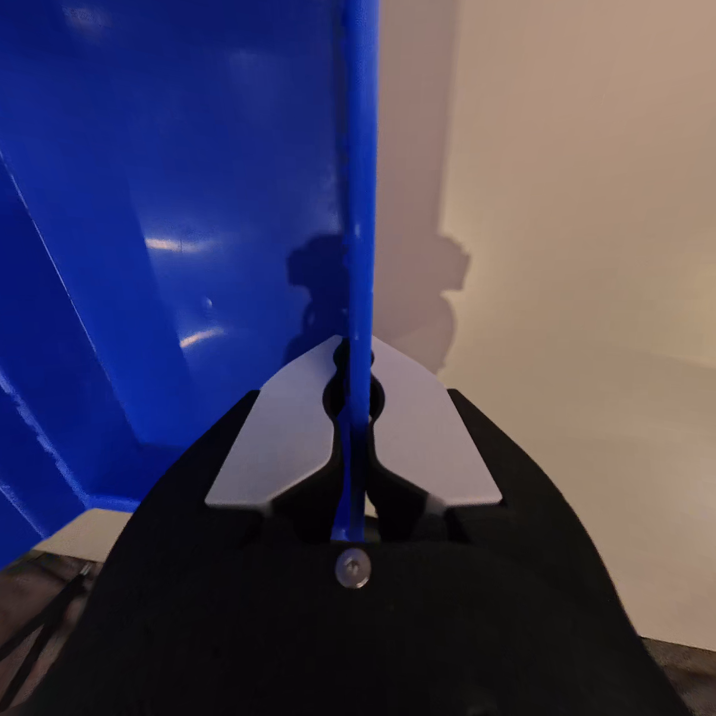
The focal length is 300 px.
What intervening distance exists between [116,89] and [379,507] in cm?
20.6

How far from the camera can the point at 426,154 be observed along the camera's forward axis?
136 millimetres

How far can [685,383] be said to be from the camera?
0.174 m

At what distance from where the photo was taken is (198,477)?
0.227 ft

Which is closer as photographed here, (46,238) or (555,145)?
(555,145)

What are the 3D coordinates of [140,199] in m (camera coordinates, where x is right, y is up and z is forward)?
(-0.115, 0.083, 0.158)

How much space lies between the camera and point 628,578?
0.272 m

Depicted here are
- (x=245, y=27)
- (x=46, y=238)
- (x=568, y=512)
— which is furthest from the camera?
(x=46, y=238)

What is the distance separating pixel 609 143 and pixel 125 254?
0.247 metres

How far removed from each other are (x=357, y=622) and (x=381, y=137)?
16.5 centimetres

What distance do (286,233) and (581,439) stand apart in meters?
0.228

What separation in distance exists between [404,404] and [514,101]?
0.440 ft

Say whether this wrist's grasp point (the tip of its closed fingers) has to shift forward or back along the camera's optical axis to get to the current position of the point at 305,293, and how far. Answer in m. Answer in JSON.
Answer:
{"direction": "forward", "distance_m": 0.026}

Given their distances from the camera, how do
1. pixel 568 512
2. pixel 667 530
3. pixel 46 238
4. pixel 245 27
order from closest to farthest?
pixel 568 512, pixel 245 27, pixel 46 238, pixel 667 530

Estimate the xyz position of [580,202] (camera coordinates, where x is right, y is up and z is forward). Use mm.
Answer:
(102, 71, 138)

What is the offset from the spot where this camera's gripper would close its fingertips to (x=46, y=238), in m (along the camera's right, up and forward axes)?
(-0.180, 0.064, 0.029)

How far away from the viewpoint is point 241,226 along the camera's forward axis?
0.158m

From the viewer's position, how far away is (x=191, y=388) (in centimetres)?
21.7

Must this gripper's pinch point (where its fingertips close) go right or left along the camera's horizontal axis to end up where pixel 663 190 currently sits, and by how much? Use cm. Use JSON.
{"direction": "right", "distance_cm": 13.6}

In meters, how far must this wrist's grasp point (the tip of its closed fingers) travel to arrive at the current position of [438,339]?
0.061

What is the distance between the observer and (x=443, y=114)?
0.422ft

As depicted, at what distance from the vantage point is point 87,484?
0.699ft

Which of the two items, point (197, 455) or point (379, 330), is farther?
point (379, 330)

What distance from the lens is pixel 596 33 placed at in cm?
11.2

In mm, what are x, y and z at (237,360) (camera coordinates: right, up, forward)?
(-80, -2, 200)

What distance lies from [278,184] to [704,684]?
10.647 feet
